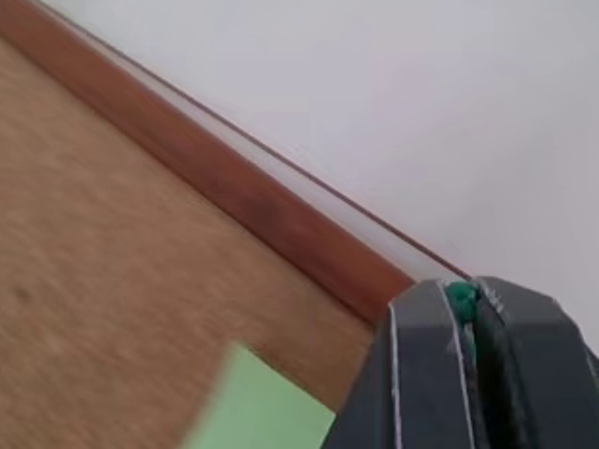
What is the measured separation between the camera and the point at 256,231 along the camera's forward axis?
0.741ft

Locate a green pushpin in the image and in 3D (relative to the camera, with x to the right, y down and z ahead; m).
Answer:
[461,302], at (0.020, 0.009, 0.089)

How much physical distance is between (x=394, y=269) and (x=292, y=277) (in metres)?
0.03

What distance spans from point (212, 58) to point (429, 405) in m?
0.23

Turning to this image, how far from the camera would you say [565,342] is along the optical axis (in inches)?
2.90

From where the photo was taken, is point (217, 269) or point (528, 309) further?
point (217, 269)

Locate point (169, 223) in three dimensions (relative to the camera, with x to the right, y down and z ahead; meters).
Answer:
(-0.038, 0.000, 0.231)

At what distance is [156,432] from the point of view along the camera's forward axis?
0.19m

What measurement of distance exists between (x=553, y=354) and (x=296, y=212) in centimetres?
15.8

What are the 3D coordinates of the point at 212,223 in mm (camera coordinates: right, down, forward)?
(-26, 0, 230)

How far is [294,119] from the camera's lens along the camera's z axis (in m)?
0.26

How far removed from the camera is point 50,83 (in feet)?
0.89

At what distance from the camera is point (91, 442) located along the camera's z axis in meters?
0.19

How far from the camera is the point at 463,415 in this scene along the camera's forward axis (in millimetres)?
66

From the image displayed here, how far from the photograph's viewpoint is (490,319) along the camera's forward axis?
0.08 metres

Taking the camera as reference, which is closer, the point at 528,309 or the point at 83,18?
the point at 528,309

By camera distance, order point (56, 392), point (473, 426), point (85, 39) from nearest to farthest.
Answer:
point (473, 426) → point (56, 392) → point (85, 39)

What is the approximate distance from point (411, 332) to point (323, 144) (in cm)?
17.8
